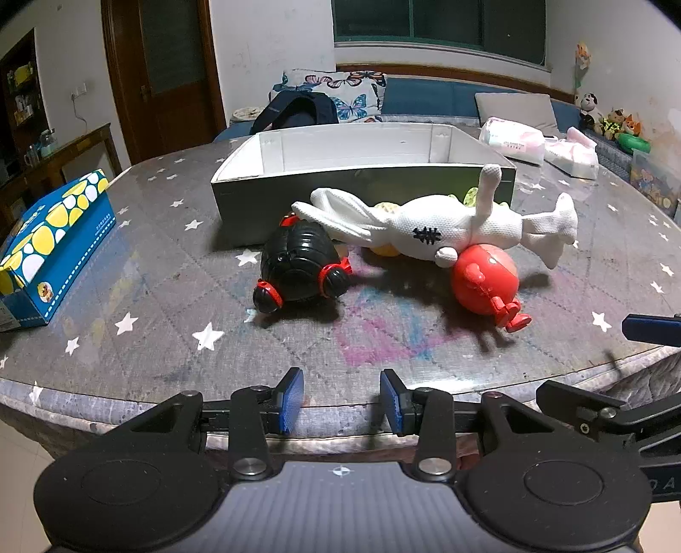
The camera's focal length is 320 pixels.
Of the white plush rabbit at (450, 225) and the open white-lined box at (340, 146), the more distant from the viewpoint is the open white-lined box.
In this image, the surface at (263, 42) is behind the surface at (303, 108) by roughly 9.3 inches.
Of the surface at (474, 168) and the surface at (479, 237), the lower depth value goes to the surface at (479, 237).
The distance from the camera to the surface at (357, 340) is 8.2 inches.
